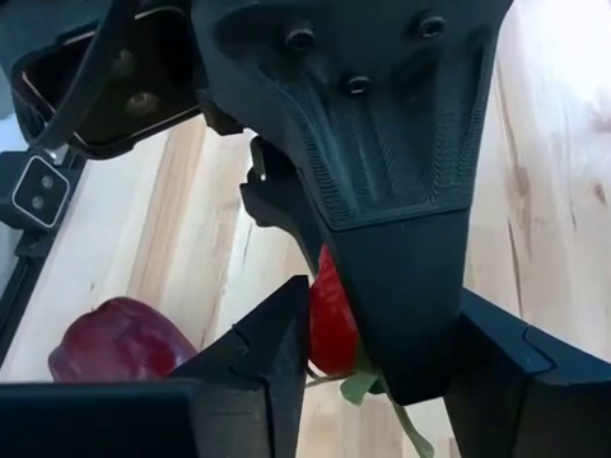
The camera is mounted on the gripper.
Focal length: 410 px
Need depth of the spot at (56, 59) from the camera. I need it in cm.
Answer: 10.6 centimeters
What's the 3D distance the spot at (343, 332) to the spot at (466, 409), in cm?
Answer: 3.0 centimeters
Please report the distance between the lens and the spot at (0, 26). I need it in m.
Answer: 0.096 meters
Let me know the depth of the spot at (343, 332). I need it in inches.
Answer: 3.7 inches
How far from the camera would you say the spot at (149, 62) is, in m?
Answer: 0.119 meters
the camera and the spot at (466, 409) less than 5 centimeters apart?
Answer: no
